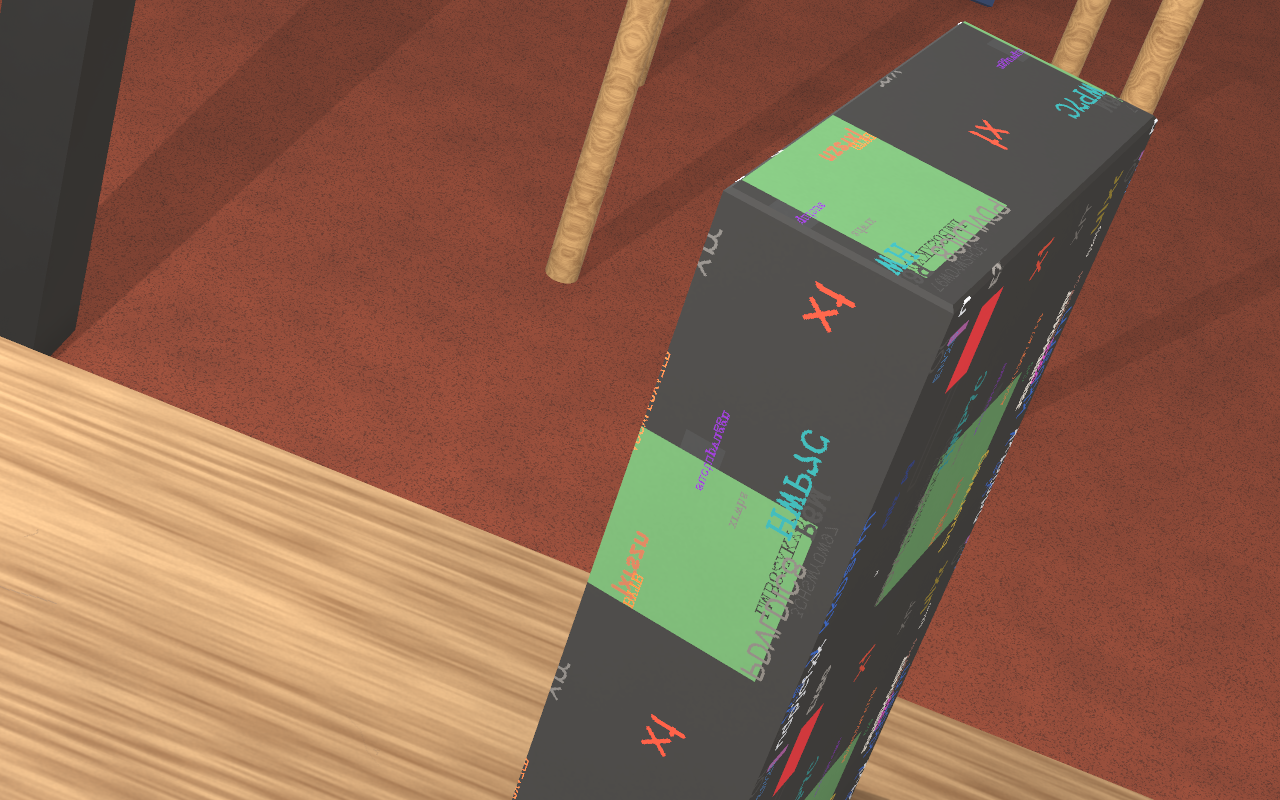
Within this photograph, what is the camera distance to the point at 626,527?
15.62 inches

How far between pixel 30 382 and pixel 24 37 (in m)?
1.091

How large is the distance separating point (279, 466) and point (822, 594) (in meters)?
0.214

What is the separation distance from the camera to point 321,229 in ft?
6.592

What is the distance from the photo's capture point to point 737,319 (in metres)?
0.371

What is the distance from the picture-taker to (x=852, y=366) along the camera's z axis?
365 mm

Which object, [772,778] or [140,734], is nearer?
[772,778]

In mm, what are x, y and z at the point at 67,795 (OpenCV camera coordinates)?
(-107, 74, 468)

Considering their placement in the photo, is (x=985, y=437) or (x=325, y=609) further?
(x=325, y=609)

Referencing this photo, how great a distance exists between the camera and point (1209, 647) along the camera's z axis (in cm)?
188.3

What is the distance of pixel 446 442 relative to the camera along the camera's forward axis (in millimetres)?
1824

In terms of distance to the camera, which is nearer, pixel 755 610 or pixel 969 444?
pixel 755 610

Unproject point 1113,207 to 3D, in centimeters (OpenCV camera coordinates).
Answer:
(8.2, -3.3, 43.1)

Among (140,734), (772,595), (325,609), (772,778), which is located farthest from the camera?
(325,609)

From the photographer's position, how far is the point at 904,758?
21.44 inches

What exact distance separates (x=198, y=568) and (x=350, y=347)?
4.477ft

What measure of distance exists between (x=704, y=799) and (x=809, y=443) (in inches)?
2.83

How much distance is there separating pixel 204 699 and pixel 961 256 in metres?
0.206

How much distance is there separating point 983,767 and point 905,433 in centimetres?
20.2

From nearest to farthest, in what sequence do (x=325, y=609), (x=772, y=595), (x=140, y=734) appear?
1. (x=772, y=595)
2. (x=140, y=734)
3. (x=325, y=609)

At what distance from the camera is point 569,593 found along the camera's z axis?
21.99 inches

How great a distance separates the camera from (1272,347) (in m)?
2.297

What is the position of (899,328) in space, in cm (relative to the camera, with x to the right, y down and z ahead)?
(3.7, -1.0, 35.8)
